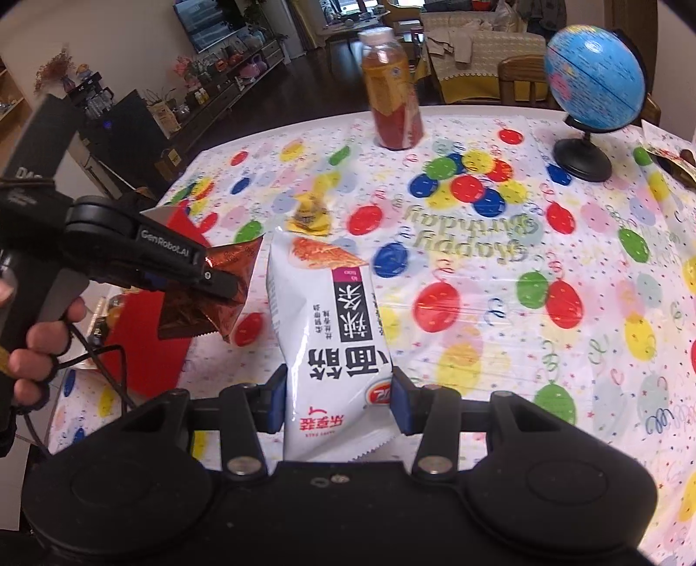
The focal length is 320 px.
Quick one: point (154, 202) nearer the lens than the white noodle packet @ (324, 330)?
No
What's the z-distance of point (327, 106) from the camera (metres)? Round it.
2.31 m
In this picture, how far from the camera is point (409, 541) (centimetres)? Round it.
4 cm
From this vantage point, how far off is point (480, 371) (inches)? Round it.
10 in
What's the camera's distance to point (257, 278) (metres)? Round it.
0.38 m
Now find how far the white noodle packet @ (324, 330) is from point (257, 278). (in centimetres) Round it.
27 cm
